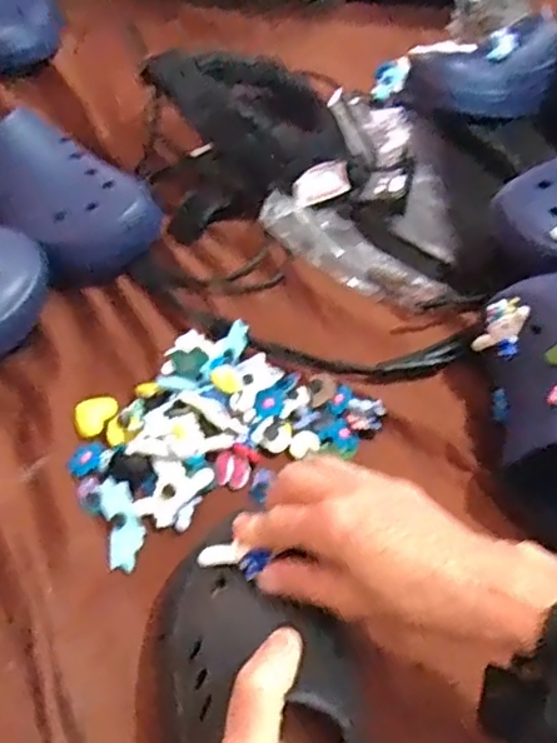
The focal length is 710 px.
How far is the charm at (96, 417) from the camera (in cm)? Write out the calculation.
Endpoints: (73, 413), (117, 413)
Real size ~ 3.2 cm
Size in pixels = 117 - 73 = 44 px
Distance from the camera = focal length * real size / size in pixels = 710 * 3.2 / 44 = 51.6 cm
